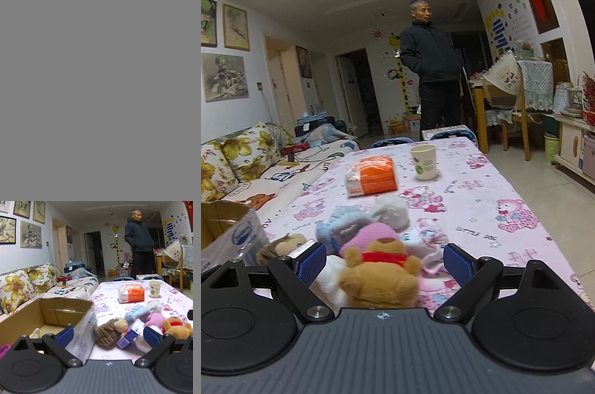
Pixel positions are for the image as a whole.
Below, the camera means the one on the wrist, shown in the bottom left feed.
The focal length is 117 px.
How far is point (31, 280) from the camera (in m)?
1.095
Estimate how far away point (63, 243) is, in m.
2.580
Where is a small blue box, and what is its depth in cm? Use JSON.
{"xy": [129, 335], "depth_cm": 23.6}
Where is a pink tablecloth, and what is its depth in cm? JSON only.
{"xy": [180, 298], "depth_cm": 50.0}
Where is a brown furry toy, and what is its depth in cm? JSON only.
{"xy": [108, 334], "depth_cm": 26.0}
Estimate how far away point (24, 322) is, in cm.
26.1
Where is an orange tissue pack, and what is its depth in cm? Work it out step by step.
Position in the image: (131, 293)
Opposite edges: (118, 294), (144, 292)
Size in the image = sqrt((144 - 118)^2 + (294 - 292)^2) = 26 px
Real size ≈ 12.0 cm
Distance from the camera = focal length * real size / size in the image = 117 * 12.0 / 26 = 54.0 cm
